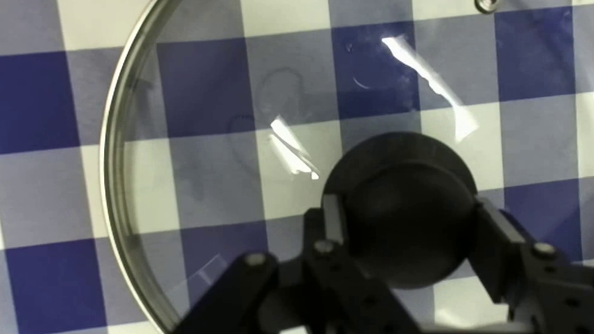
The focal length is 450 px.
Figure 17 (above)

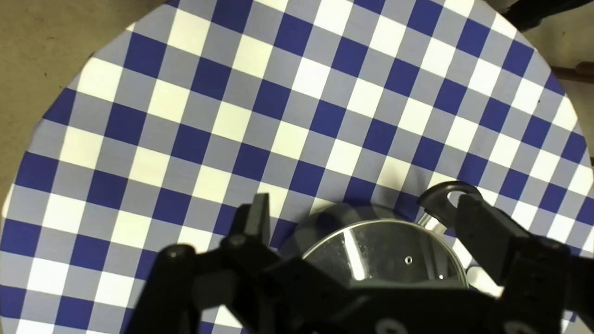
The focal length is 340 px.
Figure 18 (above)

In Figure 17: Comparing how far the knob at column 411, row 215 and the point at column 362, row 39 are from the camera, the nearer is the knob at column 411, row 215.
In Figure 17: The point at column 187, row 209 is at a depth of 0.221 metres.
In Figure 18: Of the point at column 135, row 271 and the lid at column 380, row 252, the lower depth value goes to the lid at column 380, row 252.
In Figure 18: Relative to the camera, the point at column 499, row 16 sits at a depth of 0.480 metres.
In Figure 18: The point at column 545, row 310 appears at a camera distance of 0.081 metres.
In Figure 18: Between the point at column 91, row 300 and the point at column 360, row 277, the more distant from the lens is the point at column 91, row 300.
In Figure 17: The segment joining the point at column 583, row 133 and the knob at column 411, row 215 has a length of 0.135 metres.
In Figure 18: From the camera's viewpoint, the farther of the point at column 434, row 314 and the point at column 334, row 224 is the point at column 334, row 224.
